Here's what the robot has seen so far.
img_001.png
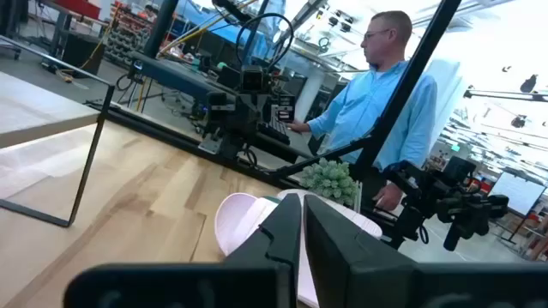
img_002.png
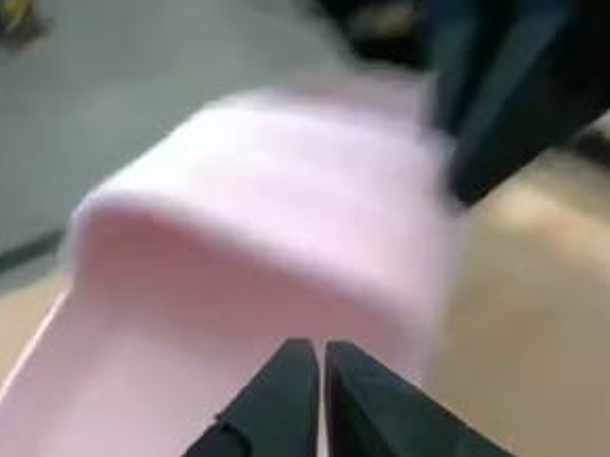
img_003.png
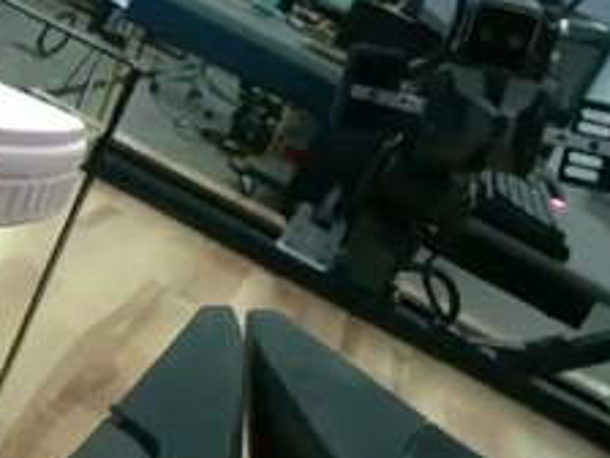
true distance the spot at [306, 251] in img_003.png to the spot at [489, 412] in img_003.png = 20 cm
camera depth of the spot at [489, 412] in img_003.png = 71 cm
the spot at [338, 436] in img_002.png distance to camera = 9 cm
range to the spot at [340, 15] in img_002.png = 28 cm
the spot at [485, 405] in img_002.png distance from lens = 41 cm
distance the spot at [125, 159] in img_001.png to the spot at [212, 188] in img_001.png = 18 cm
